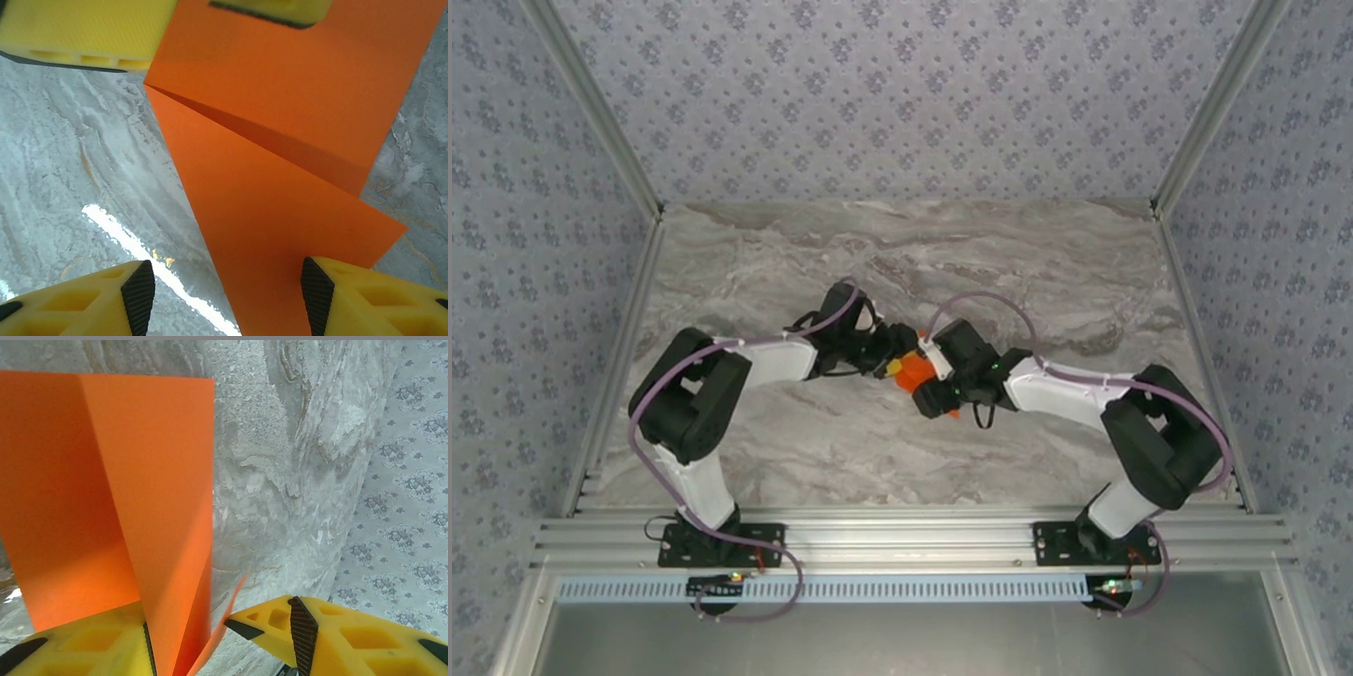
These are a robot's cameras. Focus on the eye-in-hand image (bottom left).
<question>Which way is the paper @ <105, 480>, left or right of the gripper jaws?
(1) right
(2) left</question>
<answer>(2)</answer>
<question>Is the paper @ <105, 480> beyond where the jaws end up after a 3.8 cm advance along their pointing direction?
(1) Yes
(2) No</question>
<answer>(2)</answer>
